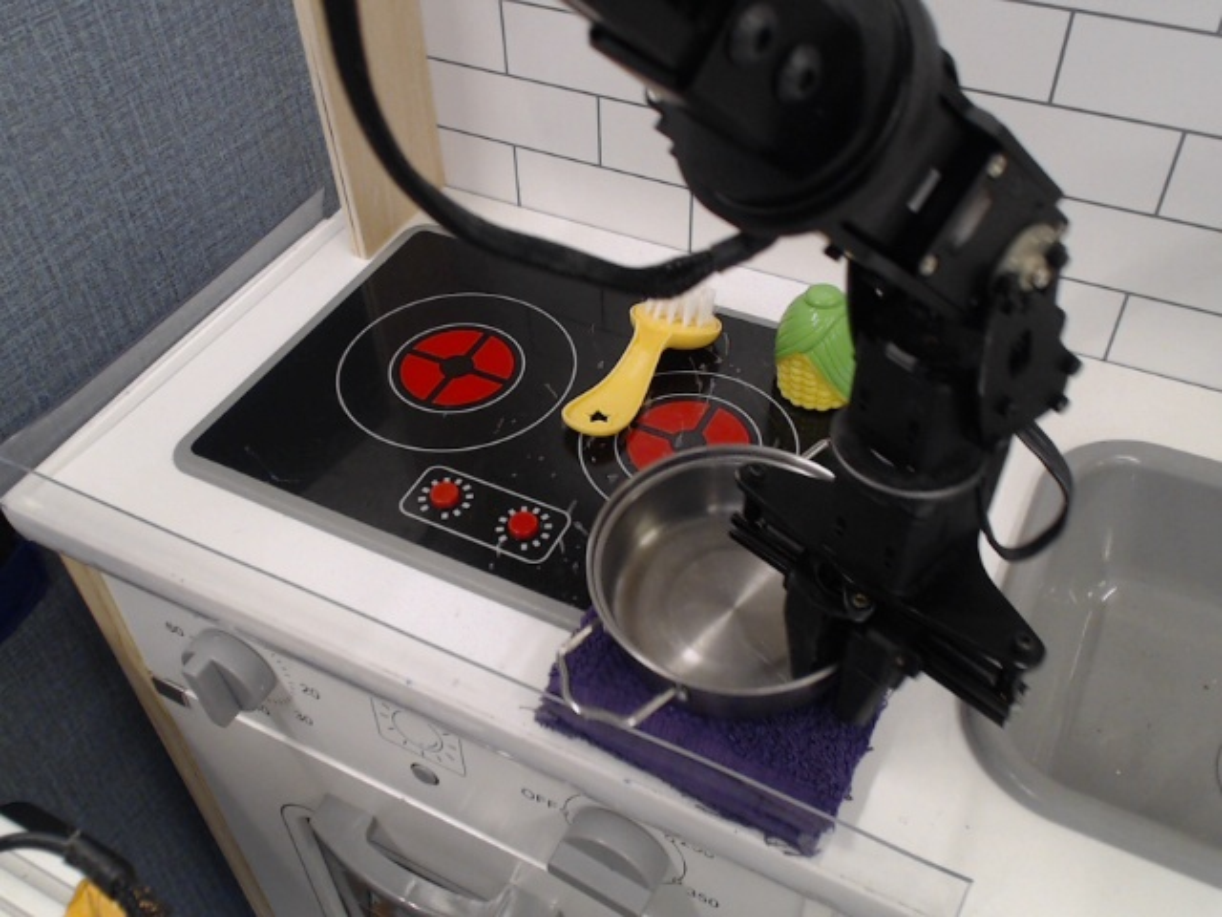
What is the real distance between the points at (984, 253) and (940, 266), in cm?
1.3
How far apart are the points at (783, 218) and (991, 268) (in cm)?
6.6
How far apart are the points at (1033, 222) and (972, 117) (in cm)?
3.4
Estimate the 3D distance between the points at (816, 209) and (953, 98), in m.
0.039
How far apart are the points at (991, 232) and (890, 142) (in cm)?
5.1
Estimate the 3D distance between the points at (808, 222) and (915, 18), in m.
0.036
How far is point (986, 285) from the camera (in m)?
0.241
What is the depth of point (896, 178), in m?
0.187
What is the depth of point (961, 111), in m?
0.215
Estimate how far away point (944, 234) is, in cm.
22.5
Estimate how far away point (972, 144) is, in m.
0.225
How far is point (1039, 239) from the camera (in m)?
0.243
